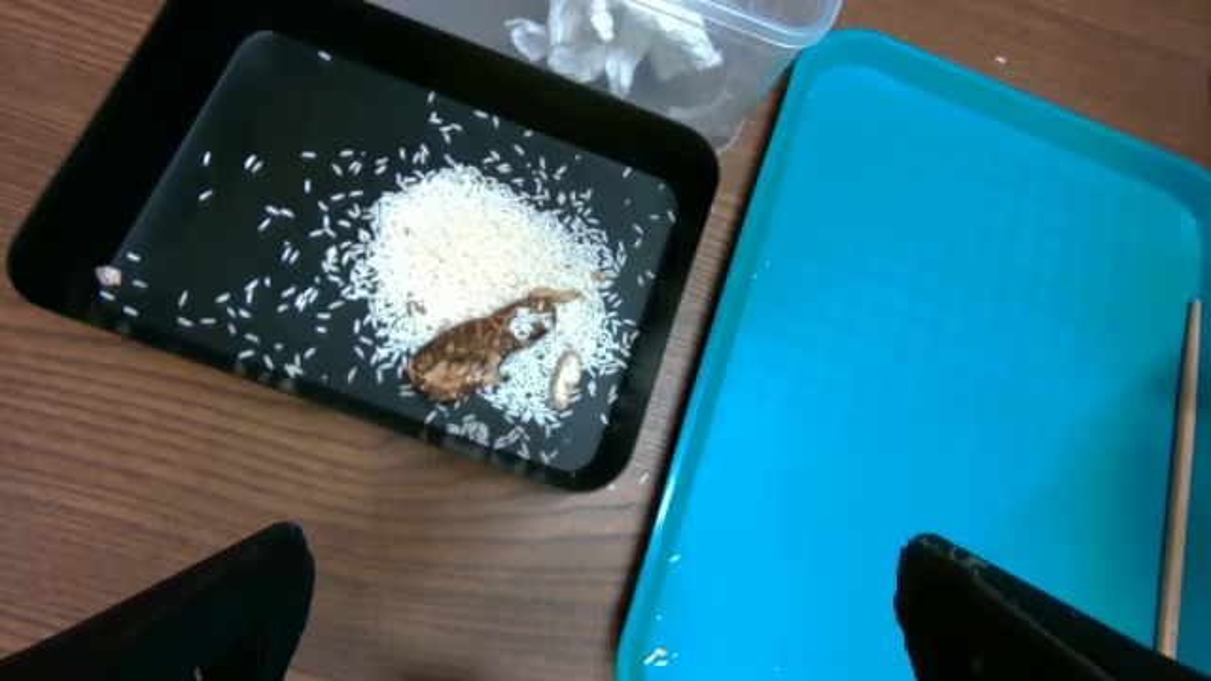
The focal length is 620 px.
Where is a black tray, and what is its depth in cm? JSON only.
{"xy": [229, 93], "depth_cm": 31.0}
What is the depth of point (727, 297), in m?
0.32
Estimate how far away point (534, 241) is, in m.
0.32
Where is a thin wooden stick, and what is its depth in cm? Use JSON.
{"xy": [1170, 547], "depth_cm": 33.3}
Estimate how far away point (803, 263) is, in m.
0.34
